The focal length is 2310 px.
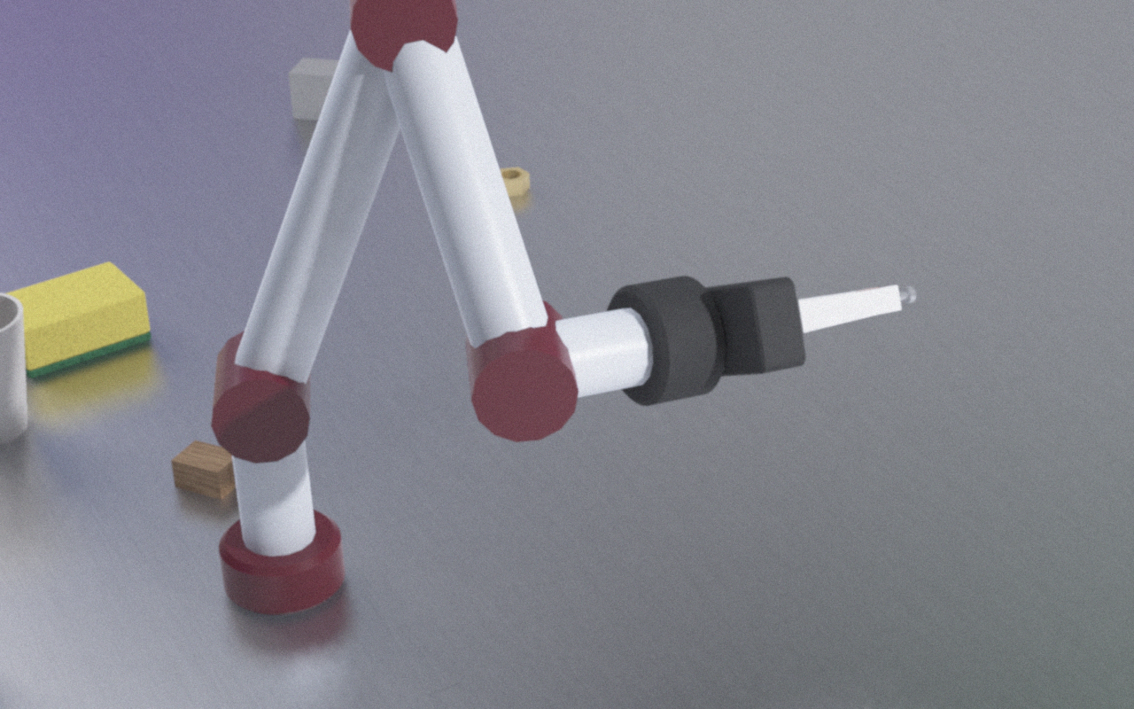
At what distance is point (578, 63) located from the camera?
6.928ft

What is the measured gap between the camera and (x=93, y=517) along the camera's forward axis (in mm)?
1487

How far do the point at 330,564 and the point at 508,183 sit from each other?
559 mm

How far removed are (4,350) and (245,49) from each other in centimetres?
70.5

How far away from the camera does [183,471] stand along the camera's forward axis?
4.930 feet

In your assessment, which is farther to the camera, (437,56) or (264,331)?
(264,331)

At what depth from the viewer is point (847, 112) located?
1.99 metres

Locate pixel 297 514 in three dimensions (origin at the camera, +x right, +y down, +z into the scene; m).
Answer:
(-0.160, 0.095, 1.370)

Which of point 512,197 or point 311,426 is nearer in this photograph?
point 311,426

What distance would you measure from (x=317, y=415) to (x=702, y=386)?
0.40m

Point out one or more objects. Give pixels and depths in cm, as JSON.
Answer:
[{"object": "sponge", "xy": [81, 318], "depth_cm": 164.8}]

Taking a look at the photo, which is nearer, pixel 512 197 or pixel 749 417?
pixel 749 417

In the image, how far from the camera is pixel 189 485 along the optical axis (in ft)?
4.94

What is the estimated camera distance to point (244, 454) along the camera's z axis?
52.39 inches

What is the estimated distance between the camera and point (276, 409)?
4.324 feet

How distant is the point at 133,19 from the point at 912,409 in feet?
3.35

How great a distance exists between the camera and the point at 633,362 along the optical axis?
1248 millimetres

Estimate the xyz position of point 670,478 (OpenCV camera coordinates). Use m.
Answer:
(0.067, 0.080, 1.499)
